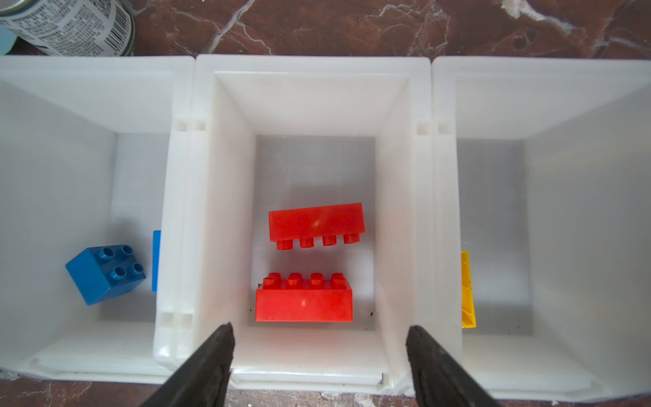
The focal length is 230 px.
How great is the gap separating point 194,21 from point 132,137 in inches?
4.41

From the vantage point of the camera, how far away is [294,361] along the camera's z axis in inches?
5.51

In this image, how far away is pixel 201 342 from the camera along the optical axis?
0.111 meters

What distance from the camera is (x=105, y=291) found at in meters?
0.154

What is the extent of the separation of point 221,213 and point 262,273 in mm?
73

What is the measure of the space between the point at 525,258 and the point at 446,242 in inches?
5.02

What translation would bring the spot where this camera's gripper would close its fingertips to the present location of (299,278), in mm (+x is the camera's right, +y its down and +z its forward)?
(-12, -3, 63)

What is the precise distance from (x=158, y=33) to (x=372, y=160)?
221 millimetres

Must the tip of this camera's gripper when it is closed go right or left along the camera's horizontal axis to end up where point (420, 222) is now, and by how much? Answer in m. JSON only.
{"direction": "right", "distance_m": 0.050}

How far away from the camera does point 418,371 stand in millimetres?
83

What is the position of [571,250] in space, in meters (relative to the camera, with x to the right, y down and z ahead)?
(0.166, 0.028, 0.149)

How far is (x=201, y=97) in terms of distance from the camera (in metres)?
0.117

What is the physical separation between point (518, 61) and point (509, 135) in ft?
0.283

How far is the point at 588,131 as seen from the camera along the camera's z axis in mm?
141

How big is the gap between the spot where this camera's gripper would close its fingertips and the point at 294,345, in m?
0.073

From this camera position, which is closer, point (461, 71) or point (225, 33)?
point (461, 71)

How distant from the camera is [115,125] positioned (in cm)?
17.9

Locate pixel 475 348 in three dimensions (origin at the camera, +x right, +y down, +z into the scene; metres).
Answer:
(0.108, 0.092, 0.156)

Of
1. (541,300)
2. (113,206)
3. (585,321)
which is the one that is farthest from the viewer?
(113,206)

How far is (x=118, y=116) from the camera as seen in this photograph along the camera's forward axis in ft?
0.540

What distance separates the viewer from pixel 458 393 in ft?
0.198

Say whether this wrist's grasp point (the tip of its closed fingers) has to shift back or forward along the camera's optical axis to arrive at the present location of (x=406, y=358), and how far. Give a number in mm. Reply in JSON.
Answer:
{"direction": "forward", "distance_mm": 19}

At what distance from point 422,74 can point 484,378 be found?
0.534 feet

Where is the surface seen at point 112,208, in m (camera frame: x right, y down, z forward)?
(-0.171, 0.003, 0.192)

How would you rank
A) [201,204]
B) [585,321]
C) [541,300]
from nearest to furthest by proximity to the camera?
[201,204]
[585,321]
[541,300]

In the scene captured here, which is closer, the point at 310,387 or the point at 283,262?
the point at 310,387

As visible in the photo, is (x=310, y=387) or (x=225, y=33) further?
(x=225, y=33)
